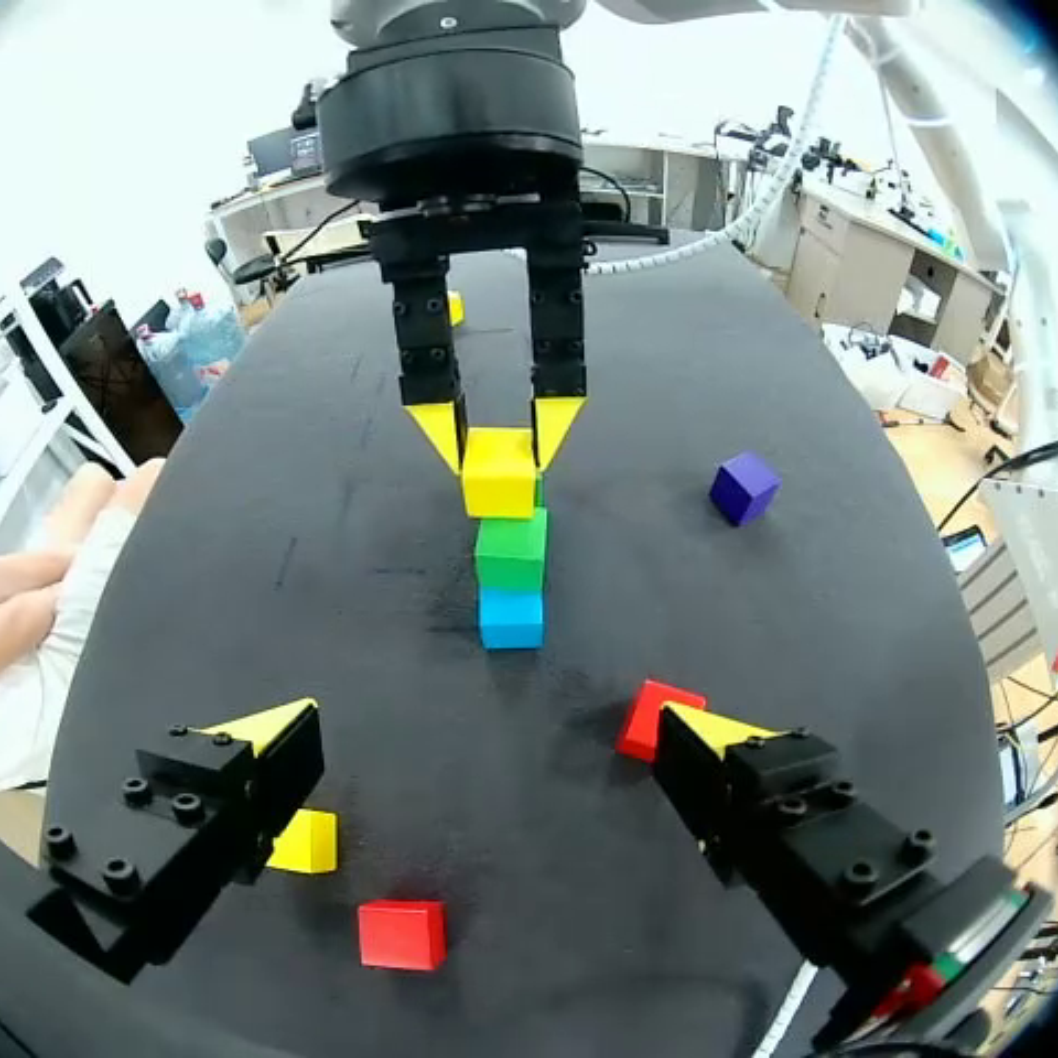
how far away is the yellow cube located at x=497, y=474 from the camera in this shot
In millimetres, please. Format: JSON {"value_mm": 191}
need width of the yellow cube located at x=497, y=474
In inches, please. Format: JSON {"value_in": 1.2}
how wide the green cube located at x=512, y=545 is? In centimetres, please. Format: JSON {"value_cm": 3.0}
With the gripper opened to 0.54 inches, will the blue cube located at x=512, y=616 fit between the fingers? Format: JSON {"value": false}
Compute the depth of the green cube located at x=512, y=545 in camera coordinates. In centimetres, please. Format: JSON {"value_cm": 20.4}
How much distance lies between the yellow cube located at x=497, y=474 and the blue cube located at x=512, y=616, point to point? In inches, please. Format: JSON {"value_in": 2.7}
